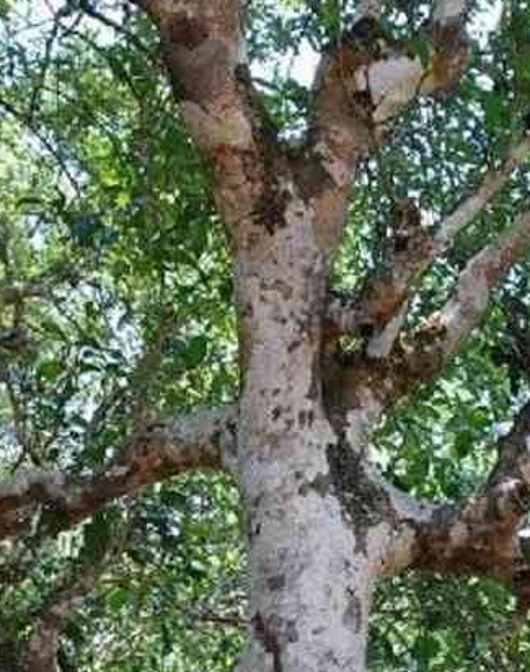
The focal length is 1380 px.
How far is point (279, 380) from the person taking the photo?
2.44 m

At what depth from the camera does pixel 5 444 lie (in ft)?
22.2

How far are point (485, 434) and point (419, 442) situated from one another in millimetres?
405

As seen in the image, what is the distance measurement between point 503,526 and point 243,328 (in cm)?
59

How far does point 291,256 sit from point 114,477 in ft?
1.90

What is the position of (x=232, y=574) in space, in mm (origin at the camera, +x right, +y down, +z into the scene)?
(-150, 1101, 6320)

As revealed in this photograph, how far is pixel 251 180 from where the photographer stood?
2577 millimetres

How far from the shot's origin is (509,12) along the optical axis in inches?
128

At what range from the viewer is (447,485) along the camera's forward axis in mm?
4613

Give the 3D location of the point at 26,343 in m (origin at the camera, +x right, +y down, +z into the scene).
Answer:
(-0.57, 0.02, 3.33)

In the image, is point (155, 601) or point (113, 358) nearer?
point (113, 358)

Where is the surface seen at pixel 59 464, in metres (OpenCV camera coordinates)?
(-0.69, 0.43, 4.64)

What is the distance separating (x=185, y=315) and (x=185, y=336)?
0.35 ft

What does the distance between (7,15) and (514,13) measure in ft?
12.4

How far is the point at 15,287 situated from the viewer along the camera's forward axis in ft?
10.4

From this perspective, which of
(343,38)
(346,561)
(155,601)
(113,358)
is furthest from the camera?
(155,601)

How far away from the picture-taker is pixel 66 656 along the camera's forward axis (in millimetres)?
6350

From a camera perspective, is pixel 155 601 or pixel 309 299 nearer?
pixel 309 299

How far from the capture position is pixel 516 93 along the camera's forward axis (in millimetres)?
3095

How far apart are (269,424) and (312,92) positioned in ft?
2.38

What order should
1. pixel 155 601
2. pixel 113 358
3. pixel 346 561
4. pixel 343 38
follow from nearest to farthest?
1. pixel 346 561
2. pixel 343 38
3. pixel 113 358
4. pixel 155 601

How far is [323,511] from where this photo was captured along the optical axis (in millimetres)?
2287
